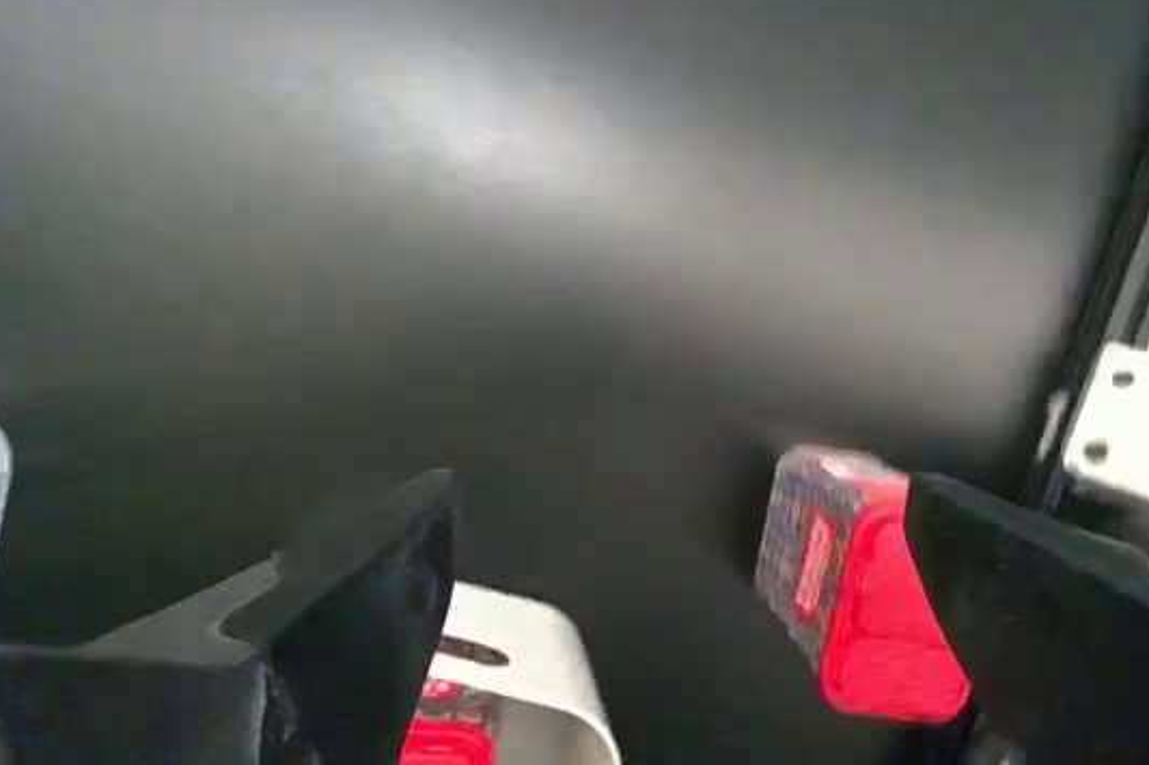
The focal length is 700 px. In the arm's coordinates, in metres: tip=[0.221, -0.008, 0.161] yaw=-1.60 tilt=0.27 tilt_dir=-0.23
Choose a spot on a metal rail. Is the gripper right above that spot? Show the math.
Metal rail: pixel (1141, 442)
Spot straight below the gripper: (633, 386)
Error right in the image ≈ 0.205 m
Error up in the image ≈ -0.022 m
Image right, in the arm's axes = (cos(yaw), sin(yaw)) = (cos(-1.60), sin(-1.60)) = (-0.029, -1.000)
Image up, in the arm's axes = (-sin(yaw), cos(yaw)) = (1.000, -0.029)
Move = error right · image right + error up · image up = 0.205 · (-0.029, -1.000) + (-0.022) · (1.000, -0.029) = (-0.028, -0.204) m
New position = tip + move = (0.221, -0.008) + (-0.028, -0.204) = (0.193, -0.212) m
Length of the move = √((-0.028)² + (-0.204)²) = 0.206 m
Lined up (within 0.02 m)? 0.206 ≥ 0.02, so no
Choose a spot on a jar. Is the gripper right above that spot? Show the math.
Jar: pixel (846, 604)
Spot straight below the gripper: (633, 386)
Error right in the image ≈ 0.060 m
Error up in the image ≈ -0.058 m
Image right, in the arm's axes = (cos(yaw), sin(yaw)) = (cos(-1.60), sin(-1.60)) = (-0.029, -1.000)
Image up, in the arm's axes = (-sin(yaw), cos(yaw)) = (1.000, -0.029)
Move = error right · image right + error up · image up = 0.060 · (-0.029, -1.000) + (-0.058) · (1.000, -0.029) = (-0.060, -0.058) m
New position = tip + move = (0.221, -0.008) + (-0.060, -0.058) = (0.161, -0.066) m
Length of the move = √((-0.060)² + (-0.058)²) = 0.083 m
Lined up (within 0.02 m)? 0.083 ≥ 0.02, so no
